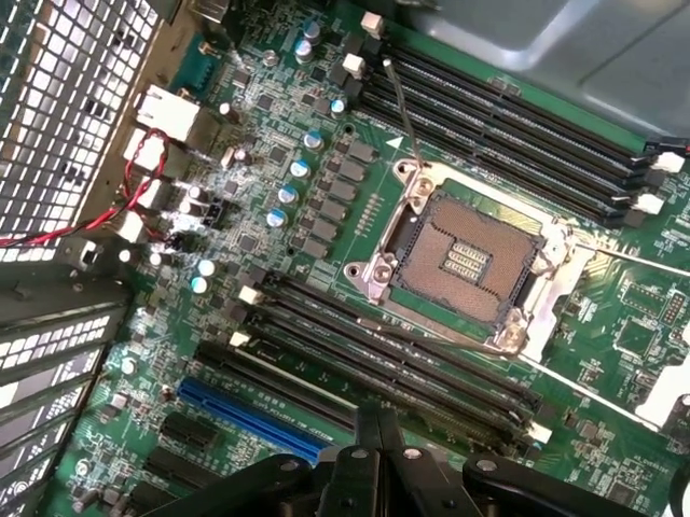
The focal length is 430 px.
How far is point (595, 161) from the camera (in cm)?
20.1
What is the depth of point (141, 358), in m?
0.217
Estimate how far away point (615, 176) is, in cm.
19.9
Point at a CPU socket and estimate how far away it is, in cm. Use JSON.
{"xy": [464, 260], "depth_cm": 20.8}
